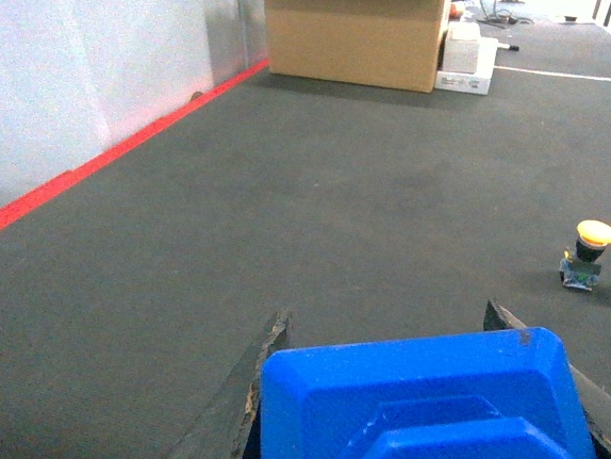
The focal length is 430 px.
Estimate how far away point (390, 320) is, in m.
0.463
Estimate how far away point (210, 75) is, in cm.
107.2
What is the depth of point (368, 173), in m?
0.743
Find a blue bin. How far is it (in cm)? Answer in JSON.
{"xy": [481, 404], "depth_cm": 6.2}
